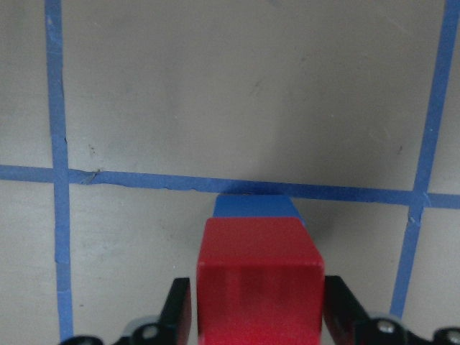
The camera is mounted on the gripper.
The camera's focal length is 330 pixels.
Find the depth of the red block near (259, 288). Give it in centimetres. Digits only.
12.9
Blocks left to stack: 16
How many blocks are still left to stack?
16 blocks
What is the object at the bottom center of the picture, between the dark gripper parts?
A red block
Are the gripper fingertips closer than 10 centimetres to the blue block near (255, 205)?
yes
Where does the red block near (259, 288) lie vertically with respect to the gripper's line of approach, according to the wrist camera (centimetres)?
up: 1.6
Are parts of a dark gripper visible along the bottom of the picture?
Yes, they are.
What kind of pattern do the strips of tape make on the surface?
The tape forms a grid of straight lines that cross each other.
